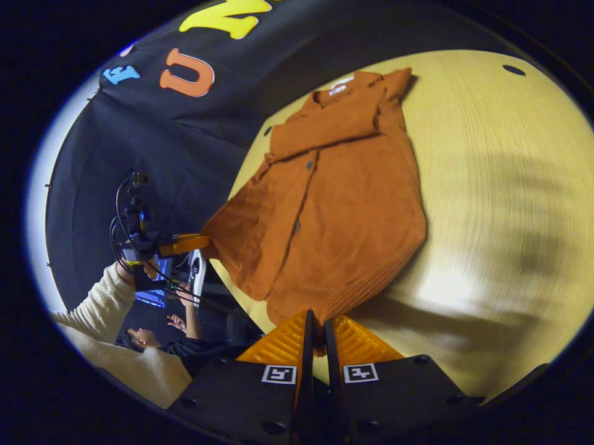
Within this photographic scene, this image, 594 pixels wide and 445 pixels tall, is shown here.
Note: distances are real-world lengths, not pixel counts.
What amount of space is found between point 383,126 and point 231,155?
3.276 ft

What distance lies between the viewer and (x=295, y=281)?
0.923ft

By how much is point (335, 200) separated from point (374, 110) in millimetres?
182

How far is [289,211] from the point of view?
1.147 feet

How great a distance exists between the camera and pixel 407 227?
177mm

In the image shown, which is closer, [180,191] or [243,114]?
[243,114]

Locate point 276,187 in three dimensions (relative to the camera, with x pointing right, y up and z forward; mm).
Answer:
(-47, 90, 446)

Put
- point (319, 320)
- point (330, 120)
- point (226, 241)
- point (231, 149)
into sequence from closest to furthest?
point (319, 320)
point (330, 120)
point (226, 241)
point (231, 149)

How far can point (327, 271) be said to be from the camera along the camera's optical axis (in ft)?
0.79

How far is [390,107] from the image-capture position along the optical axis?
0.24 meters

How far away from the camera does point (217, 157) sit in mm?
1035

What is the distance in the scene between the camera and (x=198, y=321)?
2.566 ft

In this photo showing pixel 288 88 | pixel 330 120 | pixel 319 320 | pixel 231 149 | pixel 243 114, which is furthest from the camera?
pixel 231 149

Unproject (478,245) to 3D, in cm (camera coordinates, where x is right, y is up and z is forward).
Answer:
(15.8, -2.2, 11.9)

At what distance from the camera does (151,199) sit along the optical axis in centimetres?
98.0

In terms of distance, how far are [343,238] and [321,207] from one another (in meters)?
0.07

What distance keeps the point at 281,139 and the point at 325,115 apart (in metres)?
0.14

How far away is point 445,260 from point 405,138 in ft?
0.59

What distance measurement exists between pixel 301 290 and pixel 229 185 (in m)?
1.04

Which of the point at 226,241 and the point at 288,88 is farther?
the point at 288,88

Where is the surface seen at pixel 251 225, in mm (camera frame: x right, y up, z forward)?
(-107, -7, 458)

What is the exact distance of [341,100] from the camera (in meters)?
0.37

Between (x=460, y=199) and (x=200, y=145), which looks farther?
(x=200, y=145)
